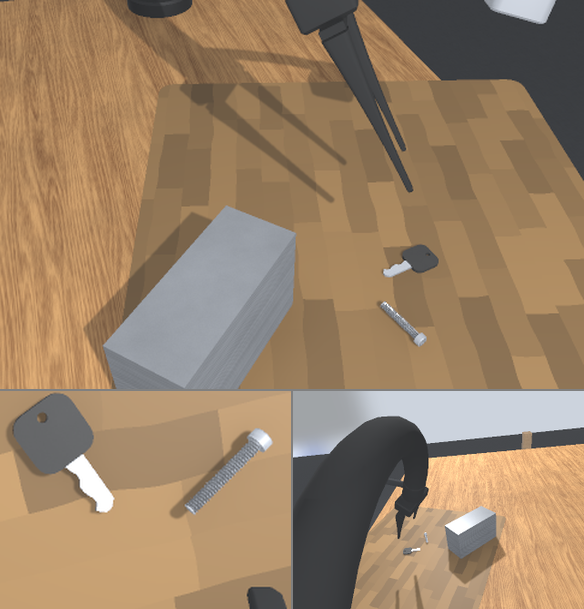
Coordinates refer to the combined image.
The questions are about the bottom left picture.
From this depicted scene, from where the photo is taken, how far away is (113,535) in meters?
0.227

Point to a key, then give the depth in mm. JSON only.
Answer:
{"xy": [61, 443], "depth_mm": 209}

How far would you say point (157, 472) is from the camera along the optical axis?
22.7 cm

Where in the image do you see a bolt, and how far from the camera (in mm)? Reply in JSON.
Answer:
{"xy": [230, 468], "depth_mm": 229}

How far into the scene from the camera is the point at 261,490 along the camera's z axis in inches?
9.62

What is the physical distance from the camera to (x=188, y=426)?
227mm
